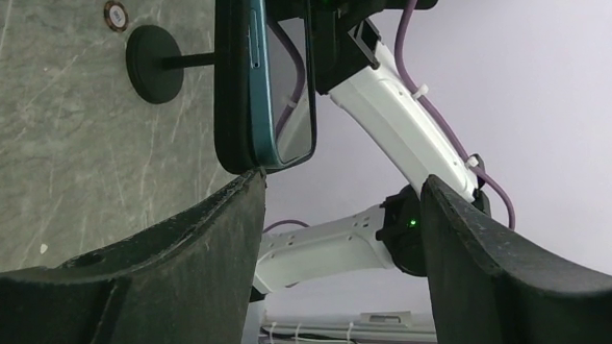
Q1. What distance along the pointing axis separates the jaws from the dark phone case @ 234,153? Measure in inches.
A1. about 0.3in

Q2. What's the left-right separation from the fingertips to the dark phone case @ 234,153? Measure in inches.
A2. left 1.4in

